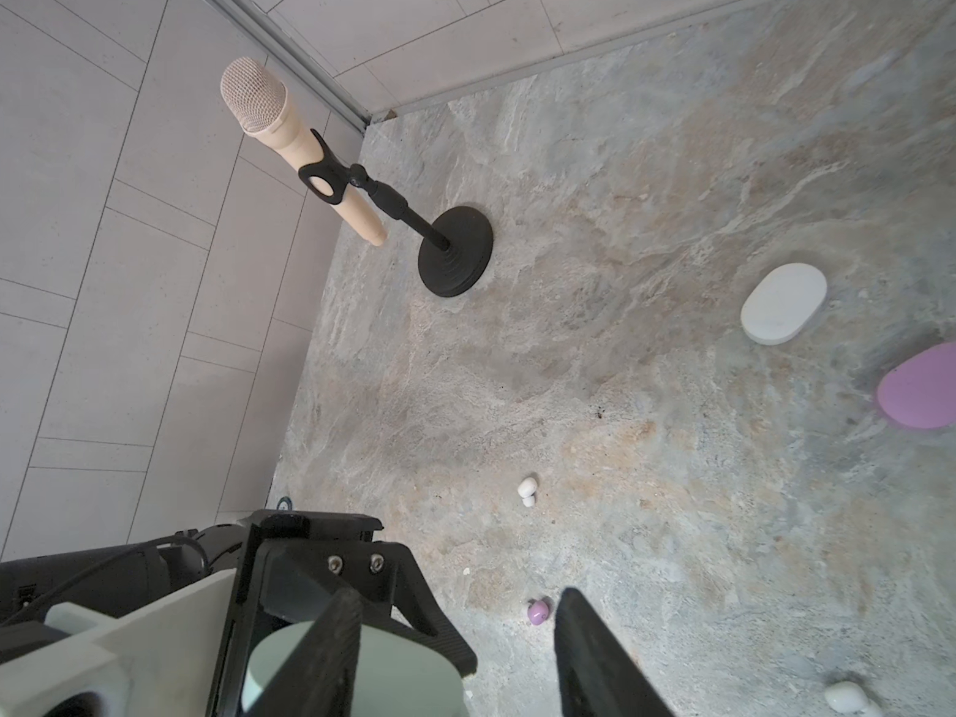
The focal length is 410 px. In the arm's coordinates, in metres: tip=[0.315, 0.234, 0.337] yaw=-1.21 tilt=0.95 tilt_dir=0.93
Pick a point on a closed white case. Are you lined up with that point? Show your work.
Closed white case: at (784, 312)
Where the gripper would land if lowered vertically: (688, 538)
Offset right in the picture: about 0.090 m
Offset up in the picture: about 0.154 m
Picture right, in the arm's axes = (cos(yaw), sin(yaw)) = (cos(-1.21), sin(-1.21)) = (0.353, -0.936)
Picture up, in the arm's axes = (-sin(yaw), cos(yaw)) = (0.936, 0.353)
Move = offset right * picture right + offset up * picture up = 0.090 * (0.353, -0.936) + 0.154 * (0.936, 0.353) = (0.176, -0.030) m
Target = tip + move = (0.315, 0.234) + (0.176, -0.030) = (0.491, 0.204) m
Distance to move = sqrt(0.176^2 + (-0.030)^2) = 0.179 m
Lined up (within 0.02 m)? 0.179 >= 0.02, so no
